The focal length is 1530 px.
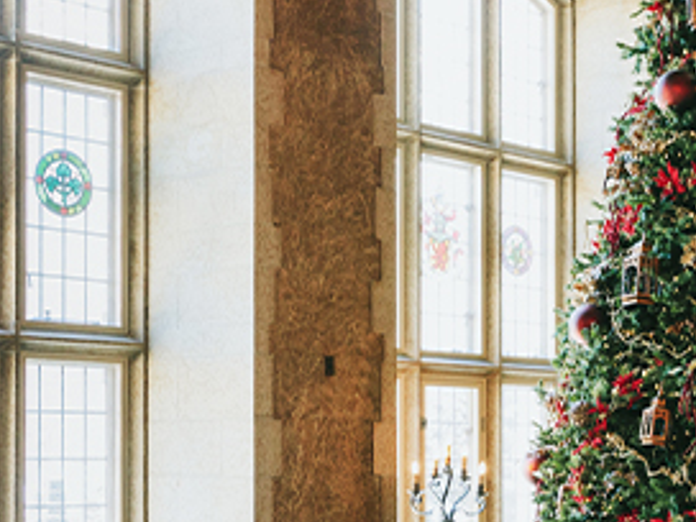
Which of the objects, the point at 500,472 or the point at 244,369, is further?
the point at 500,472

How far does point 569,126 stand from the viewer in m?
9.18

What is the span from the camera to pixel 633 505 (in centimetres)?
610

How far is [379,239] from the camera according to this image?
705 cm

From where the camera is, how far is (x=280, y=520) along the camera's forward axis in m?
6.52

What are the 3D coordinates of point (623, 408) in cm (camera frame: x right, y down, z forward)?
(112, 60, 618)

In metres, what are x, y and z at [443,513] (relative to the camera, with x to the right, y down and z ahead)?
(0.44, 1.17, 7.05)

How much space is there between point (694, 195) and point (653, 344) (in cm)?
62

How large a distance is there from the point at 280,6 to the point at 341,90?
505mm

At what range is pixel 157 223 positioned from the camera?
22.7 feet

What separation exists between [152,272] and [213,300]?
1.44 ft

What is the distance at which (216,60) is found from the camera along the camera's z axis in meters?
6.70

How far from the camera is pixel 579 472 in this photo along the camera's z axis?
20.5 feet

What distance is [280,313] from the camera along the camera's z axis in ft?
21.6

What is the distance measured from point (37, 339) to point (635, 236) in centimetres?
254

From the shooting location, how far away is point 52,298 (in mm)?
6633

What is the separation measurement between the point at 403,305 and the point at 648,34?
230 cm

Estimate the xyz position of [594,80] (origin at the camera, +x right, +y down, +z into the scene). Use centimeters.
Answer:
(148, -108, 911)

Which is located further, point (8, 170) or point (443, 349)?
point (443, 349)

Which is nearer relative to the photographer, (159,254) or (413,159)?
(159,254)

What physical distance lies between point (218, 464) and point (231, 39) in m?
1.83
